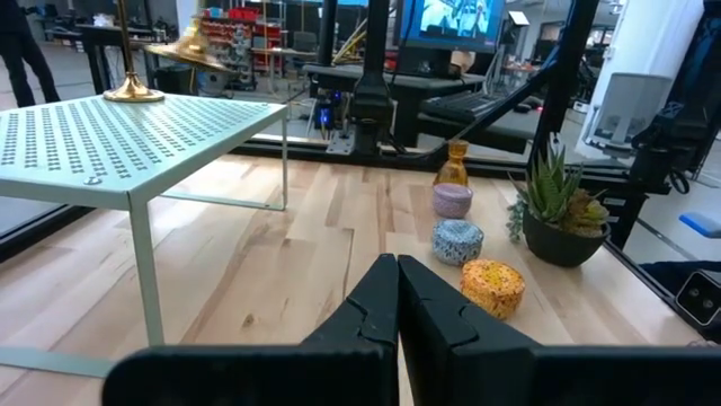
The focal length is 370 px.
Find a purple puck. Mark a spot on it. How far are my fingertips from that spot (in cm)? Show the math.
Where the fingertips would meet: pixel (397, 269), depth: about 11.0 cm
Purple puck: pixel (452, 195), depth: about 57.4 cm
Ahead = object depth - fingertip depth = 57.4 - 11.0 = 46.4 cm
Right of the fingertips: about 12.9 cm
Down from the fingertips: about -3.5 cm
Straight-line distance = sqrt(ahead^2 + right^2 + down^2) = sqrt(46.4^2 + 12.9^2 + (-3.5)^2) = 48.3 cm
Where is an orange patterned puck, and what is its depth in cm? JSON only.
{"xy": [491, 282], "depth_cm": 36.2}
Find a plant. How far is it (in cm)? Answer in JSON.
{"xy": [561, 204], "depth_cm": 43.9}
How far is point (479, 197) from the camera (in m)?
0.64
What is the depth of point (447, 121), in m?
1.00
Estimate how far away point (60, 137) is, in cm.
30.2
